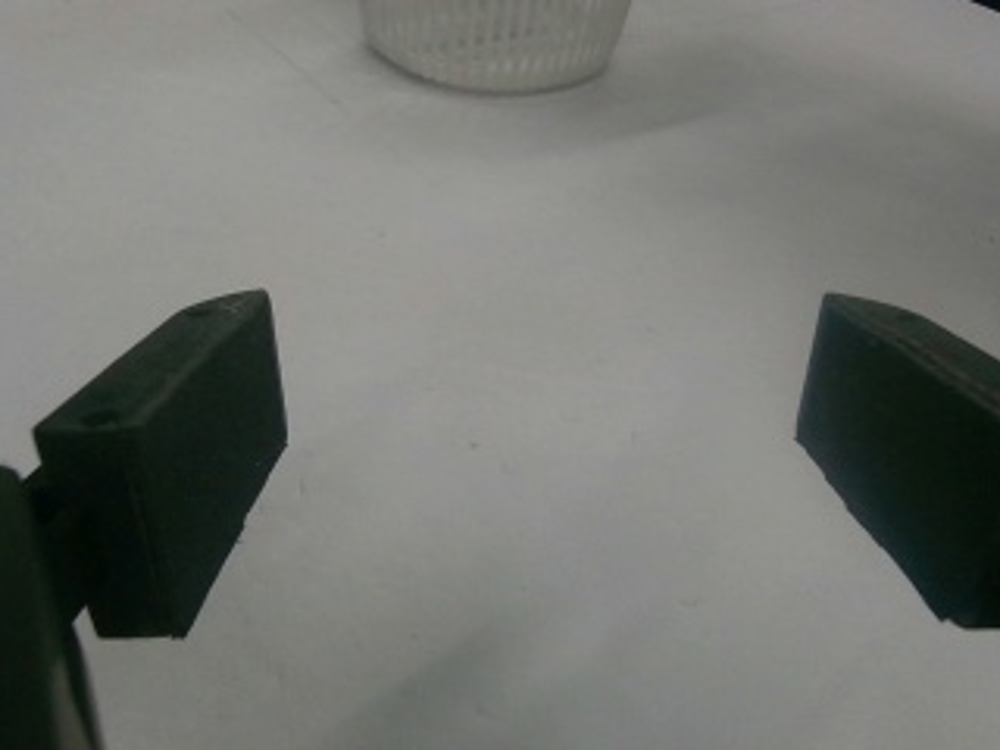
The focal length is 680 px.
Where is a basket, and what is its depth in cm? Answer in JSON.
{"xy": [495, 42], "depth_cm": 28.2}
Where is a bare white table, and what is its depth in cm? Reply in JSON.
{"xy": [520, 389], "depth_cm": 18.6}
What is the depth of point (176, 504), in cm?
7.3
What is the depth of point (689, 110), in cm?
32.1
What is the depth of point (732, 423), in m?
0.189
